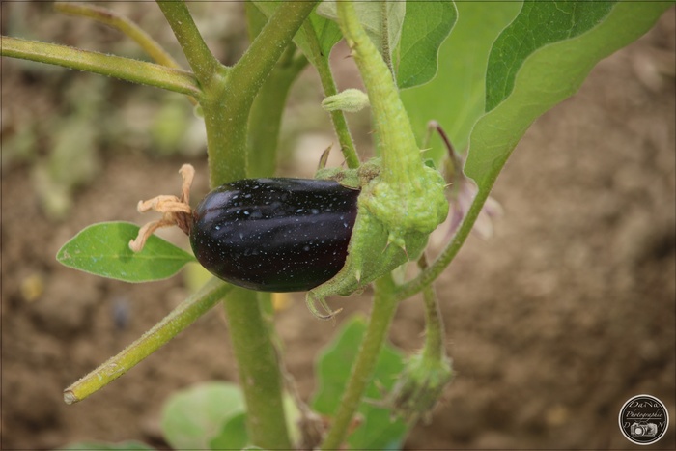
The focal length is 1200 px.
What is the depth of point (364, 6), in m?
0.484
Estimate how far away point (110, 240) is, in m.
0.524
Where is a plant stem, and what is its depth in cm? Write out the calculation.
Position in the image: (149, 342)
Opposite edges: (66, 402), (226, 284)
Size in pixels = √((226 - 66)² + (402 - 284)²) = 199 px
Actual size ≈ 7.9 cm
Depth = focal length × actual size / size in pixels = 1200 × 7.9 / 199 = 47.6 cm
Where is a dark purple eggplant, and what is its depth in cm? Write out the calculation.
Position in the image: (275, 233)
Opposite edges: (190, 239), (352, 225)
Size in pixels = √((352 - 190)² + (239 - 225)²) = 163 px
Actual size ≈ 6.3 cm
Depth = focal length × actual size / size in pixels = 1200 × 6.3 / 163 = 46.4 cm
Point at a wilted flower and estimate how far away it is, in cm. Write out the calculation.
Position in the image: (464, 191)
Opposite edges: (432, 121), (487, 239)
Size in pixels = √((487 - 432)² + (239 - 121)²) = 130 px
Actual size ≈ 6.6 cm
Depth = focal length × actual size / size in pixels = 1200 × 6.6 / 130 = 60.9 cm
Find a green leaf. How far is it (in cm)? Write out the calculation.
Position in the image: (119, 256)
Opposite edges: (63, 246), (192, 261)
Size in pixels = √((192 - 63)² + (261 - 246)²) = 130 px
Actual size ≈ 5.7 cm
Depth = focal length × actual size / size in pixels = 1200 × 5.7 / 130 = 52.6 cm
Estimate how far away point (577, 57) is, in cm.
44.7
